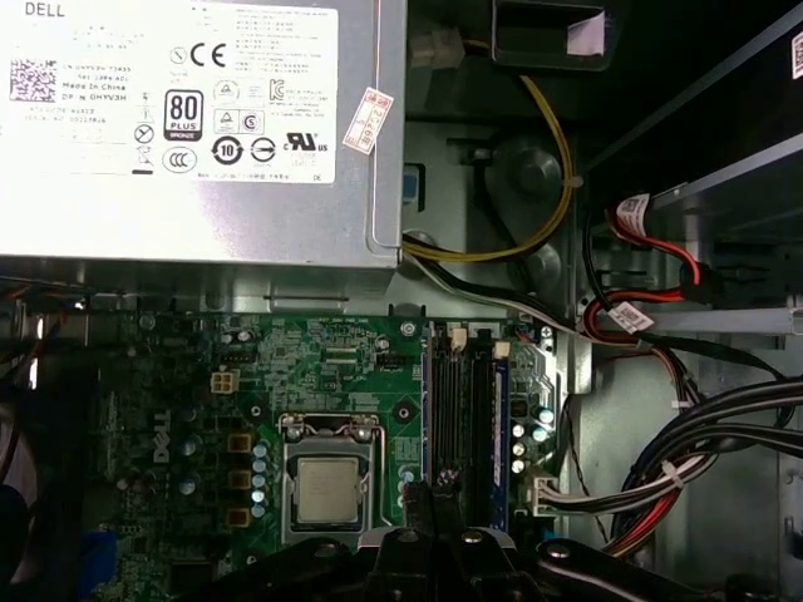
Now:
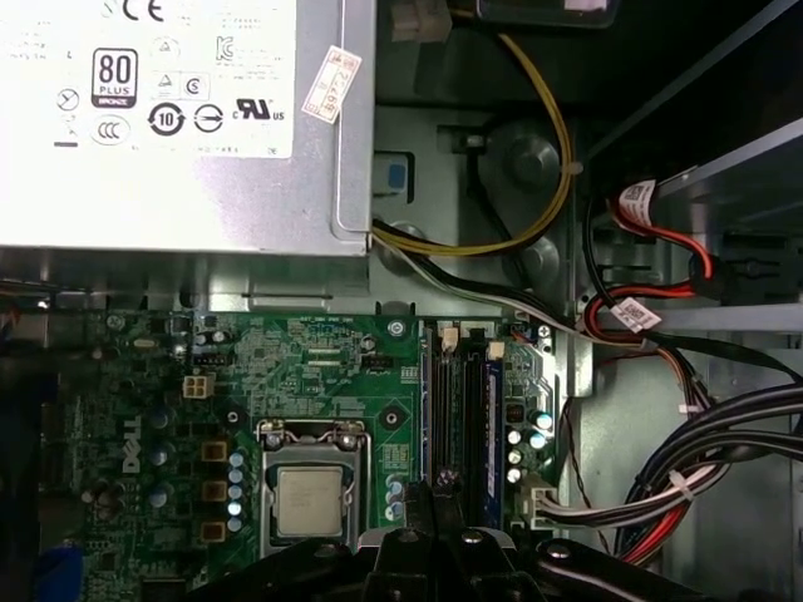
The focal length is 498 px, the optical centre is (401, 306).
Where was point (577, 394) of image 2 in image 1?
[577, 391]
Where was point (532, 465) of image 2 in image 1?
[535, 458]
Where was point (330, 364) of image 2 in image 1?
[347, 362]
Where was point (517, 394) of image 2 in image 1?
[521, 390]
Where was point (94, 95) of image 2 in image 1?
[166, 130]
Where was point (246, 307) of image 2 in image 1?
[268, 309]
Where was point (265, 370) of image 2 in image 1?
[286, 367]
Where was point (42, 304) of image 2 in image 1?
[78, 305]
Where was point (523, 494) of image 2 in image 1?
[527, 484]
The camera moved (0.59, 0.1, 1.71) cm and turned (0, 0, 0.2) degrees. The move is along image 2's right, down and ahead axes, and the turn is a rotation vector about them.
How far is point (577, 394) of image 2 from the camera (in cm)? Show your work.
Match in image 1: (577, 391)
Lens distortion: small
Corrected for the turn = (577, 391) rotated by (0, 0, -0.2) degrees = (577, 390)
Disparity in y = 390 - 394 = -4 px, too small to triangulate
Depth ~ 25.1 cm
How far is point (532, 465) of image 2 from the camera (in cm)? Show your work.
Match in image 1: (535, 458)
Lens distortion: small
Corrected for the turn = (535, 458) rotated by (0, 0, -0.2) degrees = (536, 458)
Disparity in y = 458 - 465 = -7 px, too small to triangulate
Depth ~ 23.5 cm
